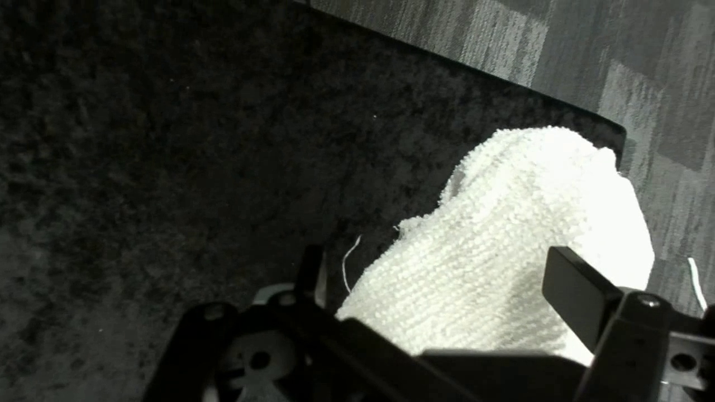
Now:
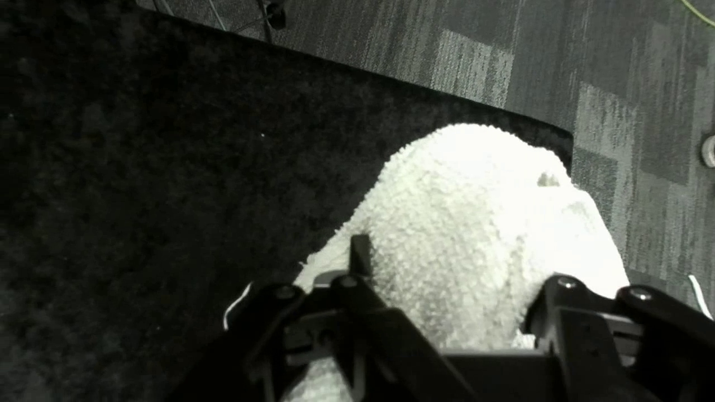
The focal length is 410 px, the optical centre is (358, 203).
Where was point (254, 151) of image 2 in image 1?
[369, 129]
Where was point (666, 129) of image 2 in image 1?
[689, 114]
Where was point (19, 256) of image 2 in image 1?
[198, 199]
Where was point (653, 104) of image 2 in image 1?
[680, 87]
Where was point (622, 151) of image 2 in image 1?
[642, 132]
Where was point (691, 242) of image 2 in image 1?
[695, 227]
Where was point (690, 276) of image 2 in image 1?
[689, 258]
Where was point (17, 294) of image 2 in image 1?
[196, 228]
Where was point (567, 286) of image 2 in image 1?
on the gripper
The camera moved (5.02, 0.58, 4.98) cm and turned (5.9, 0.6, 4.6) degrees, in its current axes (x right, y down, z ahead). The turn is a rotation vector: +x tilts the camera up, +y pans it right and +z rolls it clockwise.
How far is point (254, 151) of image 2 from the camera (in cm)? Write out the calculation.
Match in image 1: (369, 129)
Lens distortion: small
Corrected for the turn = (369, 129) rotated by (-5.9, -0.6, -4.6) degrees = (360, 171)
Disparity in x = 360 - 254 = 106 px
Pixels from centre = 360 - 358 = 2 px
Depth = (focal length * move right - pixels from centre * move ahead) / disparity = (410 * 5.02 - 2 * 4.98) / 106 = (2058.2 - 9.96) / 106 = 2048.24 / 106 = 19.3 cm
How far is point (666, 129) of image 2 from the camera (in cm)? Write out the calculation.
Match in image 1: (689, 114)
Lens distortion: small
Corrected for the turn = (689, 114) rotated by (-5.9, -0.6, -4.6) degrees = (669, 133)
Disparity in y = 133 - 129 = 4 px, too small to triangulate
Depth by eye ~ 152.4 cm
